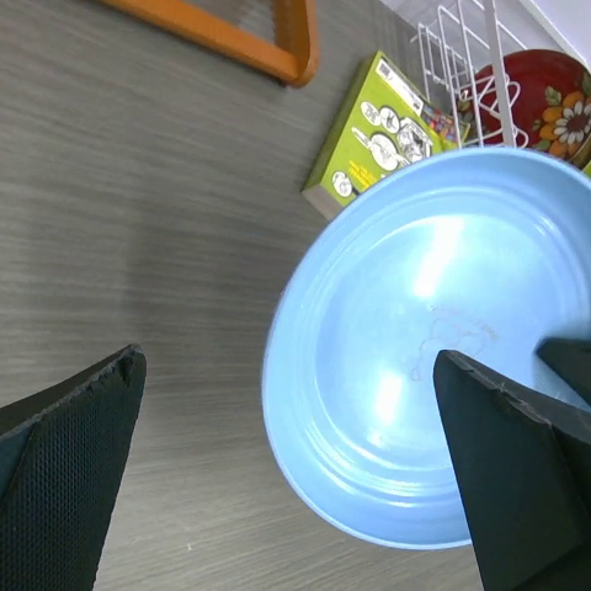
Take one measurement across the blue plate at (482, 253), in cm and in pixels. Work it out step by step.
Actual size ≈ 19.1 cm
Edge pixels: (301, 495), (582, 173)
Size in pixels = sqrt((582 - 301)^2 + (495 - 173)^2) = 427 px
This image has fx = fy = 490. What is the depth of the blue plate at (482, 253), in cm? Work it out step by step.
Distance from the camera = focal length * actual size / size in pixels = 490 * 19.1 / 427 = 21.9 cm
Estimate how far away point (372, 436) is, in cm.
23.5
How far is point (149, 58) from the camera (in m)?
0.33
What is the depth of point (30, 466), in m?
0.08
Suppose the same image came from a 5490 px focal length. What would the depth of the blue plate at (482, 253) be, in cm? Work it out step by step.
Distance from the camera = focal length * actual size / size in pixels = 5490 * 19.1 / 427 = 245.6 cm
